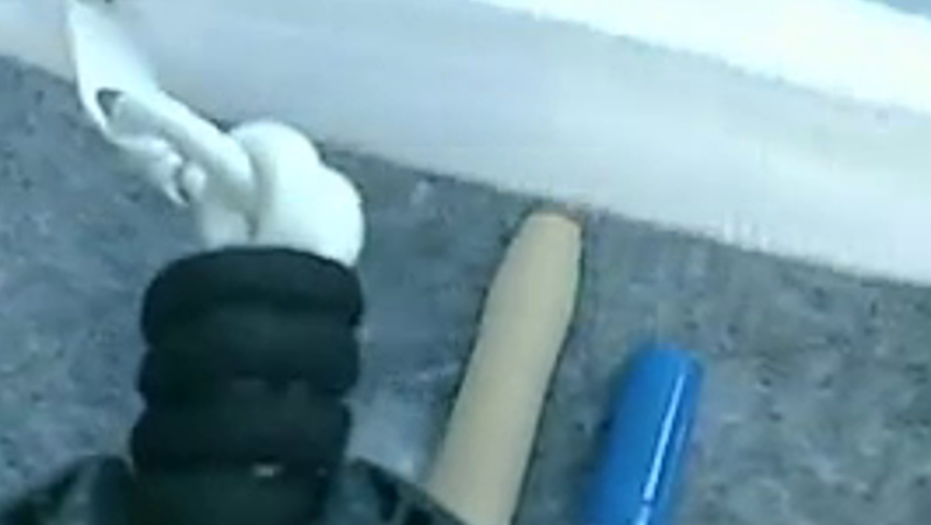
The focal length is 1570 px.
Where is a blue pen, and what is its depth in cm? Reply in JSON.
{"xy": [638, 477], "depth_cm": 18.6}
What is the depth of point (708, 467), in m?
0.193
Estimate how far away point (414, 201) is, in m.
0.219
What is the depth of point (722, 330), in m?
0.201
